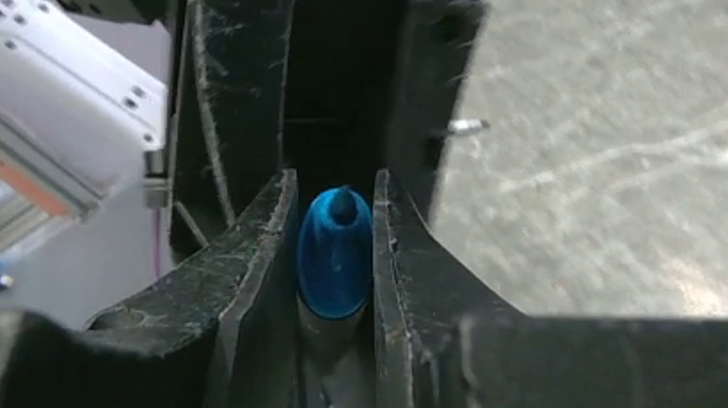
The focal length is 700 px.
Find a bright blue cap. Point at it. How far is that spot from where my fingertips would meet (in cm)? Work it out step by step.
Where the fingertips would meet: pixel (336, 190), depth ≈ 14.9 cm
Bright blue cap: pixel (334, 243), depth ≈ 12.5 cm
Forward = object depth - fingertip depth = 12.5 - 14.9 = -2.4 cm
Right of the fingertips ≈ 0.0 cm
Down from the fingertips ≈ 0.7 cm
Total distance = sqrt(forward^2 + right^2 + down^2) = sqrt((-2.4)^2 + 0.0^2 + 0.7^2) = 2.5 cm
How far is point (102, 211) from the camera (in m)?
0.825
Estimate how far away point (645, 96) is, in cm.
53.7
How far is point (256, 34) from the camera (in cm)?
15.7
